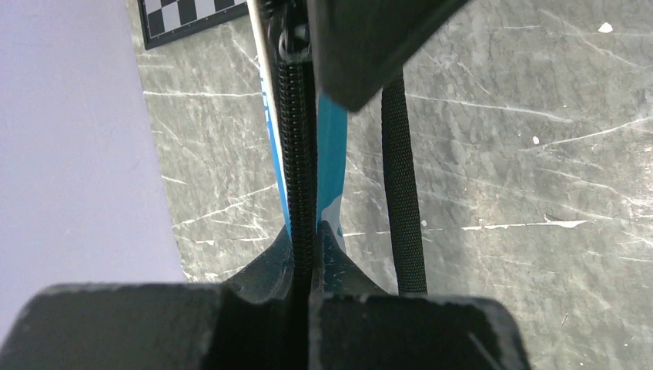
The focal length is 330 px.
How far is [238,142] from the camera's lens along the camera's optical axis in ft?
1.64

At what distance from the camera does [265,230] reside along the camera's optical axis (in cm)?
50.2

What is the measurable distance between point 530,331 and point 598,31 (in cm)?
29.9

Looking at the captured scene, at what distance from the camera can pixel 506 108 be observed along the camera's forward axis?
0.33 m

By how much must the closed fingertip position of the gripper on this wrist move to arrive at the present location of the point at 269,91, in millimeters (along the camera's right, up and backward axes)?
(-8, 42, 64)

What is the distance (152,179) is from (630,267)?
657 mm

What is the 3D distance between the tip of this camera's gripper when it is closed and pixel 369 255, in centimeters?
29.5

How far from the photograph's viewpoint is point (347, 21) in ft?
0.21

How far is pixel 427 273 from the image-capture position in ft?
1.30

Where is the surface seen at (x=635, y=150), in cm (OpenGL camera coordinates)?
(27.5, 3.2, -29.2)

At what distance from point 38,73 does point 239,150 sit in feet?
0.95

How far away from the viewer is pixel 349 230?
1.425 feet

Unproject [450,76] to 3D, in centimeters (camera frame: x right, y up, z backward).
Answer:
(13.3, 11.7, -35.1)

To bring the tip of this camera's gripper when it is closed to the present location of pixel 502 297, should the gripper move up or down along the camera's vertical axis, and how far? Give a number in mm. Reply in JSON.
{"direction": "down", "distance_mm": 103}

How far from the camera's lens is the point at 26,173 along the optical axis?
1.419ft

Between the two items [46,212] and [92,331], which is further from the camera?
[46,212]

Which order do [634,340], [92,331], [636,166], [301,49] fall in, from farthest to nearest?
[634,340]
[636,166]
[301,49]
[92,331]

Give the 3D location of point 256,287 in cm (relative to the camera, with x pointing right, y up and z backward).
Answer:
(-1.6, -2.3, -7.5)

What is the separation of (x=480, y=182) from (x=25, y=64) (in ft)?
1.97

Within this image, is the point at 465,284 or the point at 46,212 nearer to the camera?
the point at 465,284

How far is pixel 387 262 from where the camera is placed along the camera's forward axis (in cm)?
41.8

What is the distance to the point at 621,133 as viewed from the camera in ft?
0.96

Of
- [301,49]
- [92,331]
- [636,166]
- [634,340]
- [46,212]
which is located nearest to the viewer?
[92,331]

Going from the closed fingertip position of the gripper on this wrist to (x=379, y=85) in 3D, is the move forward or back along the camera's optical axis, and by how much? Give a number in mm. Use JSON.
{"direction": "back", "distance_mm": 77}

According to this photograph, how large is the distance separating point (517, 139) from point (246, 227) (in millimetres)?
382

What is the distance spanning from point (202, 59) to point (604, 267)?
0.56 metres
